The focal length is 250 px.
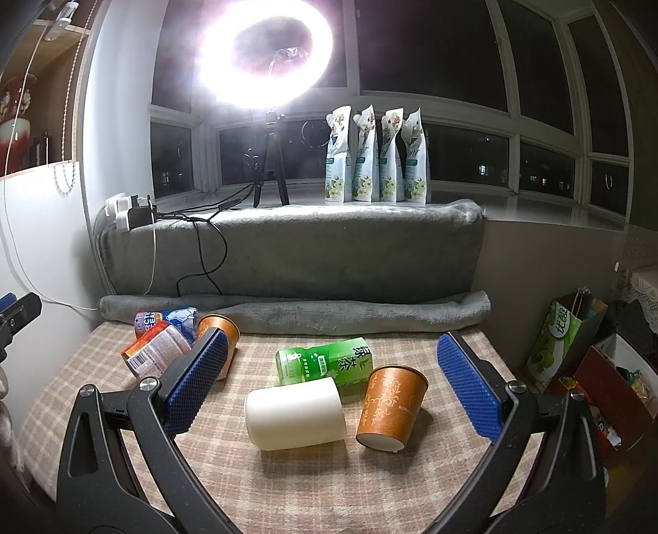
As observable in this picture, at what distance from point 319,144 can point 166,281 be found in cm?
90.1

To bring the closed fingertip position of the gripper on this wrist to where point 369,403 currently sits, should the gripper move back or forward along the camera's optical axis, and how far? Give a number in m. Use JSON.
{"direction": "forward", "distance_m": 0.098}

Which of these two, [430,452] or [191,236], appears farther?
[191,236]

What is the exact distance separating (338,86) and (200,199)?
2.577ft

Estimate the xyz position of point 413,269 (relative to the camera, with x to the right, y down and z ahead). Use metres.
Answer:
(0.144, 0.015, 0.421)

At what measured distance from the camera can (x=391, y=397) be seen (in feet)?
0.725

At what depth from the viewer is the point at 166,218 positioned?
0.438 metres

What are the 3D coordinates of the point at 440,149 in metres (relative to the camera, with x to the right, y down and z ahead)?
(0.528, -0.532, 1.054)

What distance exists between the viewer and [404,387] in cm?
23.0

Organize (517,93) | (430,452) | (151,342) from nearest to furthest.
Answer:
(430,452) < (151,342) < (517,93)

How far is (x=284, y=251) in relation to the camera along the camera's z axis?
1.360 feet

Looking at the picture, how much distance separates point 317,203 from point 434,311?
1.102ft

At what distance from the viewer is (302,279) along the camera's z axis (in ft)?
1.417

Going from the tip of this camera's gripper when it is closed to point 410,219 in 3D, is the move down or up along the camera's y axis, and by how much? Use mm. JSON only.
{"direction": "up", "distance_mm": 102}

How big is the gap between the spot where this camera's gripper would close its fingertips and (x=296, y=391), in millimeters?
136

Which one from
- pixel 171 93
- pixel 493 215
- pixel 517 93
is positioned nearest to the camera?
pixel 493 215

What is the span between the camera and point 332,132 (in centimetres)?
53.5

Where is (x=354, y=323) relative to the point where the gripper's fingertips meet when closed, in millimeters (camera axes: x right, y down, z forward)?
(38, 66, 269)

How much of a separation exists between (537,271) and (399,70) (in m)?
1.045

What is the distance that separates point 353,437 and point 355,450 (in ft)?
0.061

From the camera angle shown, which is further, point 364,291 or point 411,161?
point 411,161

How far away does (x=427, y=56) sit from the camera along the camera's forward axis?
0.865 meters

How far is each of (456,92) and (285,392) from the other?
1361 millimetres

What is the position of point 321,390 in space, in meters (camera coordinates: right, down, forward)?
(-0.008, 0.125, 0.221)

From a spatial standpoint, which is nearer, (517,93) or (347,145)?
(347,145)

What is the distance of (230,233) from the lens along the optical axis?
1.331 feet

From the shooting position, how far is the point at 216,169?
108.2 cm
